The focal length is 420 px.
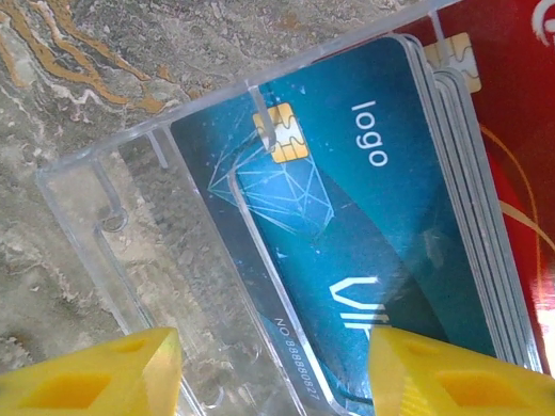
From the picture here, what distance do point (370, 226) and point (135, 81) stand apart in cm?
7.6

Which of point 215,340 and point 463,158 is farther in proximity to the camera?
point 215,340

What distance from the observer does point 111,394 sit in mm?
63

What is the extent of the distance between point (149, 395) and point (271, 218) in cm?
4.1

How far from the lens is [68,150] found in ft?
0.338

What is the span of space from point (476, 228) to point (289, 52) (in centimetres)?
9.9

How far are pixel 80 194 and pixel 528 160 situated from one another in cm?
10.0

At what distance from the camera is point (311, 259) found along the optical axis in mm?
91

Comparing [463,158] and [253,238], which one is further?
[253,238]

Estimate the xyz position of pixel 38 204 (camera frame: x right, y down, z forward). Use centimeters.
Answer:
(-5.7, -0.1, 9.9)

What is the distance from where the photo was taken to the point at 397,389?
0.075m

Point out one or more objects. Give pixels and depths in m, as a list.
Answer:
- red card [552,97]: 0.071 m
- teal card [338,224]: 0.083 m

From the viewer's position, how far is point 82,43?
4.10 inches

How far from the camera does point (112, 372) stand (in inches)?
2.73

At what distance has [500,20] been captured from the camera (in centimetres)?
6.9

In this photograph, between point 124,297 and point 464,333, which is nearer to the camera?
point 464,333

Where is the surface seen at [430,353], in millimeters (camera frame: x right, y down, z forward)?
(28, 26, 77)

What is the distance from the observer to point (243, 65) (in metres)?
0.135
